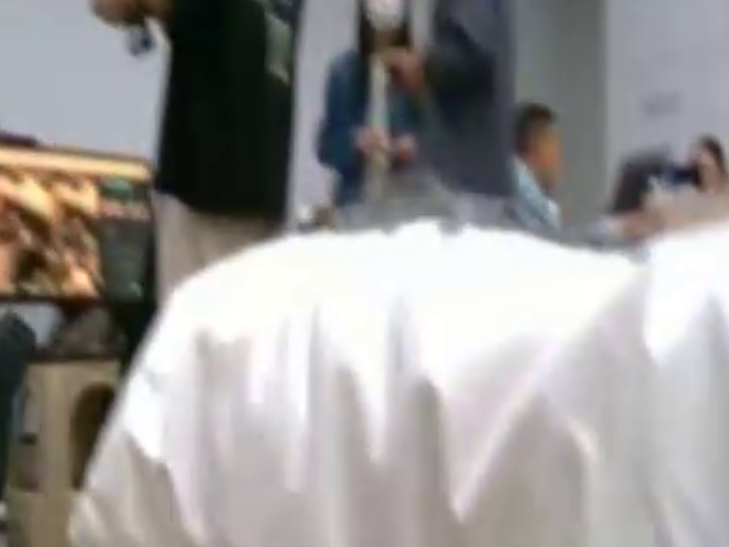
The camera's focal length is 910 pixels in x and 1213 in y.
Estimate the camera's range to point column 636, row 32. Use centimeters.
415
Along the viewing direction, how far away is point column 643, row 14, in centimeters?
413
What's the 3D distance point column 636, row 32 to point column 92, row 199, in centimeters?
267
What's the depth to point column 628, row 328, in centimeters?
37
